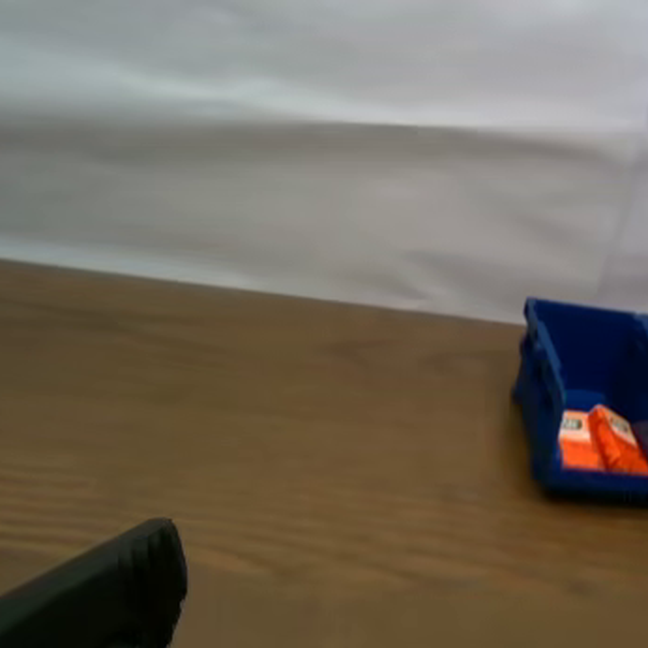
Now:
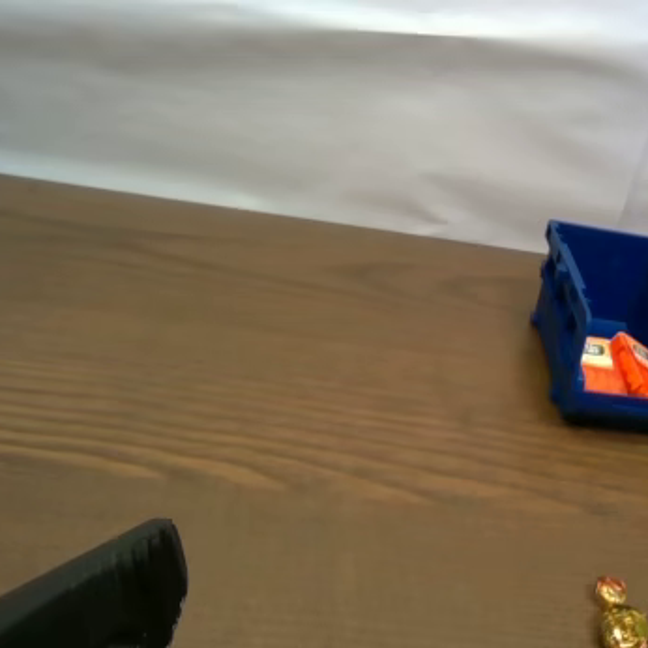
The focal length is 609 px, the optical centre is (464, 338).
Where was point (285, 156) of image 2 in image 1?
[274, 237]
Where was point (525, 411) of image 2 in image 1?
[507, 486]
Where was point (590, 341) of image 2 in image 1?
[568, 416]
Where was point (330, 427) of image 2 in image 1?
[316, 510]
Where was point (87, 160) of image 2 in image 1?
[82, 243]
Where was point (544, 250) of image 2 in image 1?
[523, 324]
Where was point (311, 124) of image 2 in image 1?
[299, 208]
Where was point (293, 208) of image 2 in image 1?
[281, 286]
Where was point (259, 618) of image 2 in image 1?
out of view
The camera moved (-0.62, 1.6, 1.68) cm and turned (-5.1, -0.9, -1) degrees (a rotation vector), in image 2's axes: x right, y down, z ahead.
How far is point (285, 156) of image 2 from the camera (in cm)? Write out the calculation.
Same point in image 1: (274, 237)
Lens distortion: small
Corrected for the turn = (274, 237) rotated by (5.1, 0.9, 1) degrees = (283, 178)
Disparity in y = 178 - 156 = 22 px
Pixels from centre = 178 - 338 = -160 px
Depth = (focal length * move down - pixels from centre * move ahead) / disparity = (609 * 1.6 - (-160) * 1.68) / 22 = (974.4 - (-268.8)) / 22 = 1243.2 / 22 = 56.5 cm
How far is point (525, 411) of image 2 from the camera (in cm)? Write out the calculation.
Same point in image 1: (507, 486)
Lens distortion: small
Corrected for the turn = (507, 486) rotated by (5.1, 0.9, 1) degrees = (514, 431)
Disparity in y = 431 - 411 = 20 px
Pixels from centre = 431 - 338 = 93 px
Depth = (focal length * move down - pixels from centre * move ahead) / disparity = (609 * 1.6 - 93 * 1.68) / 20 = (974.4 - 156.24) / 20 = 818.16 / 20 = 40.9 cm
